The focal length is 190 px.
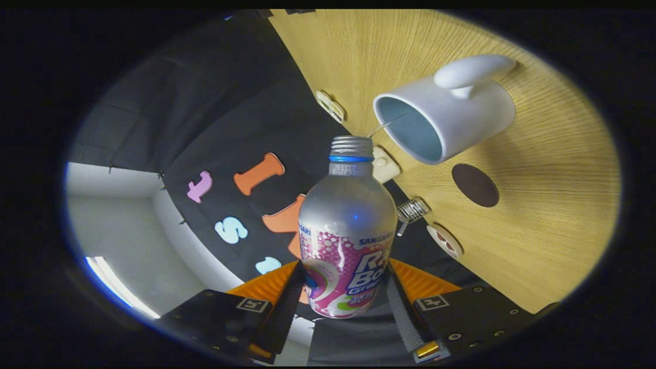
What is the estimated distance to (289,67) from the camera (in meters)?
0.768

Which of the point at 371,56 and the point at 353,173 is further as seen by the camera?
the point at 371,56

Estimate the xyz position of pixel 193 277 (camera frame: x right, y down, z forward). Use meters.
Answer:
(-1.306, 0.973, 1.269)

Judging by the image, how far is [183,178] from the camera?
94.6 cm

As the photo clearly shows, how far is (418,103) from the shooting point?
0.225 ft

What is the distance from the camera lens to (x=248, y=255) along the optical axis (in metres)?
1.004

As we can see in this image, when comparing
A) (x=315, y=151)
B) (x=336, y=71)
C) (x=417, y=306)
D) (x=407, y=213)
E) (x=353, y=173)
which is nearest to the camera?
(x=417, y=306)

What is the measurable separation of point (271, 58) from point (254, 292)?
1.017 metres

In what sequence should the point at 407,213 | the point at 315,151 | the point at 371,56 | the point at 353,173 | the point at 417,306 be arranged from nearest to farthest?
the point at 417,306, the point at 353,173, the point at 371,56, the point at 407,213, the point at 315,151

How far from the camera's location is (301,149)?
0.874 m

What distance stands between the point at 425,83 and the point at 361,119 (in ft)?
1.474

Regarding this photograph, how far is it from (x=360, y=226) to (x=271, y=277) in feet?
0.235

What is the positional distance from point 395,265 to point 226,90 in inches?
42.44

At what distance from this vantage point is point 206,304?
0.199 feet

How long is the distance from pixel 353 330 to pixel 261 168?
126.3cm

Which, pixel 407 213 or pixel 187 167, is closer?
pixel 407 213

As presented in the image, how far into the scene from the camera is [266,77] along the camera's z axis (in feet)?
2.560

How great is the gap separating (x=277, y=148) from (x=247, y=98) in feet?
1.162

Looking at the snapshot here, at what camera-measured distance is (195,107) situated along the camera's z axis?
0.763 meters

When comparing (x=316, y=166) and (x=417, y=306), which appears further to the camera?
(x=316, y=166)

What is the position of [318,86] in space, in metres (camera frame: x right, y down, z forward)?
(-0.033, -0.362, 0.536)

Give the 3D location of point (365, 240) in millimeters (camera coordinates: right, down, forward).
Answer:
(20, 34, 95)

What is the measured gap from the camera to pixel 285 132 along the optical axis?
33.91 inches
